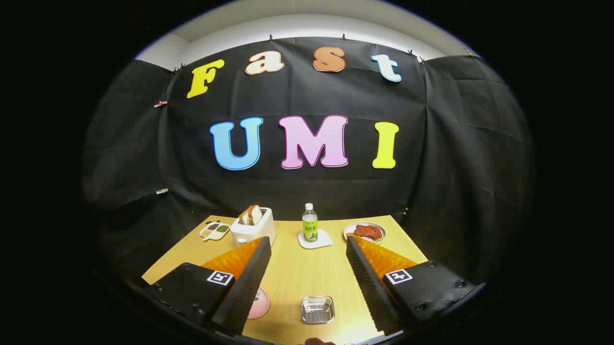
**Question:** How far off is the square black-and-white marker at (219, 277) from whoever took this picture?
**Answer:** 61 mm.

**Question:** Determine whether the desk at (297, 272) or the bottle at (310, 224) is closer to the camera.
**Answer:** The desk, it seems.

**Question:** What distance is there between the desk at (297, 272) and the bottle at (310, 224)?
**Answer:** ~224 mm

